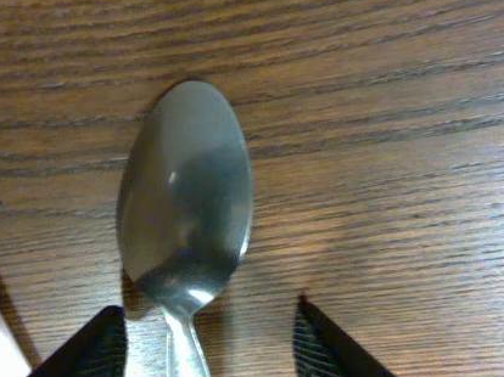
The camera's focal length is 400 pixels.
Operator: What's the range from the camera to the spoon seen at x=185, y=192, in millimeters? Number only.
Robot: 79
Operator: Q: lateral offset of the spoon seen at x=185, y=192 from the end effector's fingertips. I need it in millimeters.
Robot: 5 to the left
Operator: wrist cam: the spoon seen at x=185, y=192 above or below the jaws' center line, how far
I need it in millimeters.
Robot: 36 up
